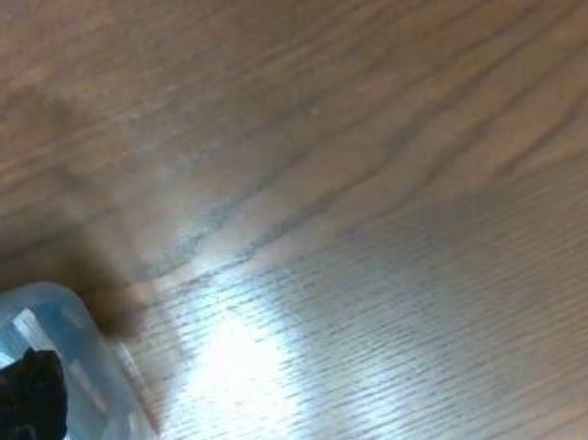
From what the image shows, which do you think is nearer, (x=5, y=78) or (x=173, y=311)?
(x=5, y=78)

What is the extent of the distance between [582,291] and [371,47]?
163 millimetres

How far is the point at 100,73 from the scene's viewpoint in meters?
0.229

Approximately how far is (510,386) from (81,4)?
275mm

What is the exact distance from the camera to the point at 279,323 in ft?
0.877

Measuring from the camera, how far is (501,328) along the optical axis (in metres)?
0.270

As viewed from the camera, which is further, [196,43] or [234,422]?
[234,422]

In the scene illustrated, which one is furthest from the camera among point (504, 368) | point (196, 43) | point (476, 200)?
point (504, 368)

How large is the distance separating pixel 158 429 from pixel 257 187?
0.140 metres

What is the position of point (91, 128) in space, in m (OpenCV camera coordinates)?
(-0.087, -0.040, 0.236)

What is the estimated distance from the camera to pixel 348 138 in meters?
0.239

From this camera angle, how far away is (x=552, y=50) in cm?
22.7

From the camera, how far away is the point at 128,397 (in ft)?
0.887

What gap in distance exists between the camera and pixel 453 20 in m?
0.223

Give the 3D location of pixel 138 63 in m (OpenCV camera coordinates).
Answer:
(-0.065, -0.066, 0.228)

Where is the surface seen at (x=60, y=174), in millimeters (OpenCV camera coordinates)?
(-102, -20, 243)

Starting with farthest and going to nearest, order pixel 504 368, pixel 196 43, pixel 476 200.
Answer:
pixel 504 368 > pixel 476 200 > pixel 196 43

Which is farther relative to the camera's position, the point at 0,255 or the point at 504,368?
the point at 504,368

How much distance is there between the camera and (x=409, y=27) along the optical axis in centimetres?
22.4

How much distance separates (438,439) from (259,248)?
0.146 m

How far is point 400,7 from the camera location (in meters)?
0.221

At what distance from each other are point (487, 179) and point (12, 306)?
0.703 ft

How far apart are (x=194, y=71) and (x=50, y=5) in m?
0.062
